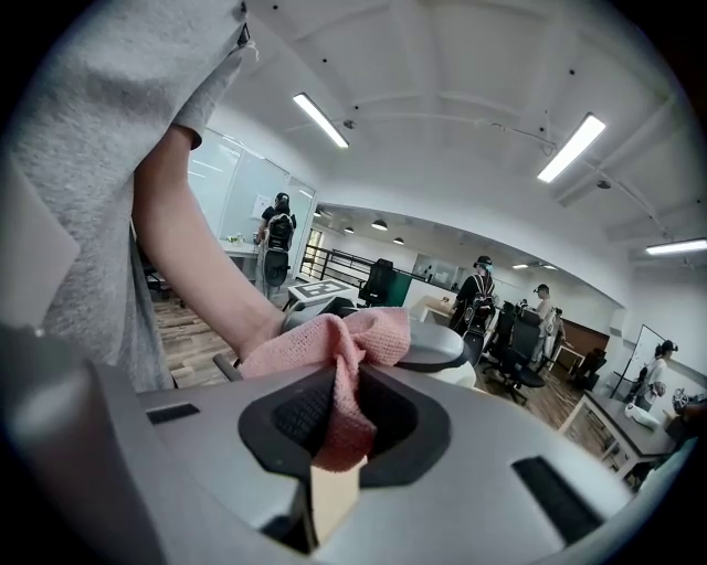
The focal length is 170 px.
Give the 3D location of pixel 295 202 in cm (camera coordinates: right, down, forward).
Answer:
(-133.3, -181.8, 356.8)

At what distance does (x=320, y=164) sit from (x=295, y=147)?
2.817 feet

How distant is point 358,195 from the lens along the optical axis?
3714 mm

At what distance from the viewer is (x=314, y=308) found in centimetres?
13.9

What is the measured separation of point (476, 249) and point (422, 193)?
80.18 inches

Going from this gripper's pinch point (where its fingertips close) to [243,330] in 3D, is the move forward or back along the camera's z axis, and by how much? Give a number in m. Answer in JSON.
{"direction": "forward", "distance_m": 0.038}

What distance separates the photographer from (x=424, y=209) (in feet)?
10.27

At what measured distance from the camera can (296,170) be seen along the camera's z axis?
3.20m

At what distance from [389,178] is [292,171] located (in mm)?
2139

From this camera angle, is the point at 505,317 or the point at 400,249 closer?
the point at 505,317

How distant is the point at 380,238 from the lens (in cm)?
466.6

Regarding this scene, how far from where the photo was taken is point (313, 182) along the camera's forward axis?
3.74m

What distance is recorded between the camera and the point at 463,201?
2749 millimetres

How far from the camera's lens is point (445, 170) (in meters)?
2.76

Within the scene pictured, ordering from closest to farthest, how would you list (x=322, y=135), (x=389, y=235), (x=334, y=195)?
1. (x=322, y=135)
2. (x=334, y=195)
3. (x=389, y=235)

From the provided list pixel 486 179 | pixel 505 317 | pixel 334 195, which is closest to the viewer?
pixel 505 317

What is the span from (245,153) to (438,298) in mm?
4385

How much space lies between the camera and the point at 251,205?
2.70m

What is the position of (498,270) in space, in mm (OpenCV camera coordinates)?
(3748, -243, 3475)

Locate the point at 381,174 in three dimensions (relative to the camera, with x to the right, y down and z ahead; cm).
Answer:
(65.4, -239.2, 337.9)

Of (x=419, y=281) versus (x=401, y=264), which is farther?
(x=401, y=264)

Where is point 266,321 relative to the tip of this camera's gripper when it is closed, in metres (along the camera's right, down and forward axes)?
(-0.078, -0.012, 0.045)

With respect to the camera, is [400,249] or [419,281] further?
[400,249]

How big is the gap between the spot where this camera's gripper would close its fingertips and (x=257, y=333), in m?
0.09

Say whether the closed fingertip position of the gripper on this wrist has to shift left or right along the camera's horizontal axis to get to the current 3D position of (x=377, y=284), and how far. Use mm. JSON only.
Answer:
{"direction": "right", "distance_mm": 503}

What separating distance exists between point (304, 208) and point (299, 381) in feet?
14.37

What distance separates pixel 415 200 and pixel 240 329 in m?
3.78
